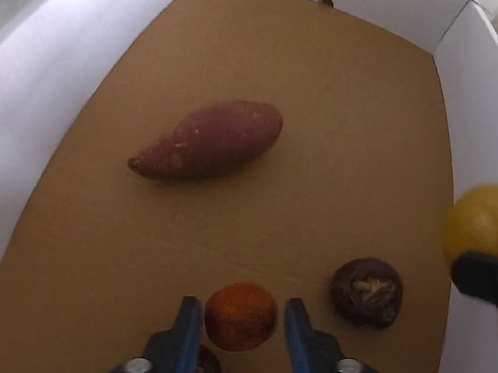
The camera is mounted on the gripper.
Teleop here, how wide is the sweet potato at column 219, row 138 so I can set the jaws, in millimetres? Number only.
37
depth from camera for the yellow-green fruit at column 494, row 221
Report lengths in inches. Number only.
3.5
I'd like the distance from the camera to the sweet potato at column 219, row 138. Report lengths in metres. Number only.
0.162
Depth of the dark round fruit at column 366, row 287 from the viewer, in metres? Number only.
0.148
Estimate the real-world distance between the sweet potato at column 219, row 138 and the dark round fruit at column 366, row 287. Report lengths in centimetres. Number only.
10.9
